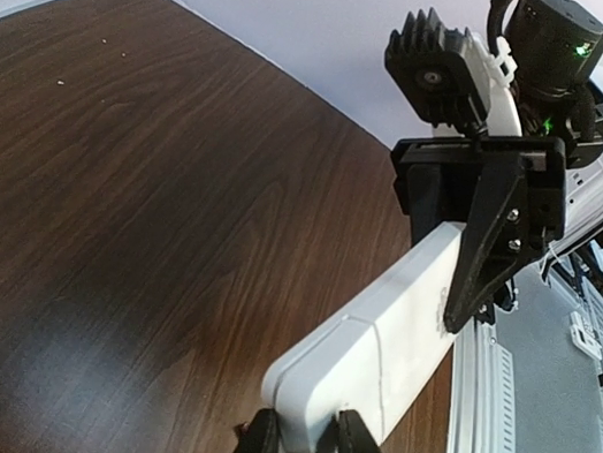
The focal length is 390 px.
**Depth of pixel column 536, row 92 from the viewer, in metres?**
0.200 metres

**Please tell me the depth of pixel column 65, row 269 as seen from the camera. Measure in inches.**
9.7 inches

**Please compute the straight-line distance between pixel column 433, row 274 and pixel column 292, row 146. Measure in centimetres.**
37.2 centimetres

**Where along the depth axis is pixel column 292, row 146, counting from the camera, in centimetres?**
48.7 centimetres

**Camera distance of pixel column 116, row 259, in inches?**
10.8 inches

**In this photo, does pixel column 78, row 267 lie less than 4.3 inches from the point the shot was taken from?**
Nope

